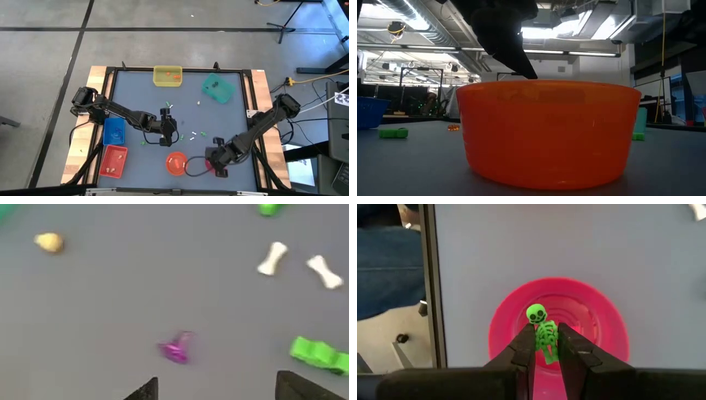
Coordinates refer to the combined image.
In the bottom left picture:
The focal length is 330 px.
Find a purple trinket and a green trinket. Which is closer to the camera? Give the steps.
Purple trinket: pixel (176, 347), depth ≈ 22.3 cm
Green trinket: pixel (323, 355), depth ≈ 18.4 cm
Comparison: 18.4 < 22.3
Closer to the camera: green trinket
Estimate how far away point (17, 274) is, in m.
0.298
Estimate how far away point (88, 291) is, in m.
0.267
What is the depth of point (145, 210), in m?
0.281
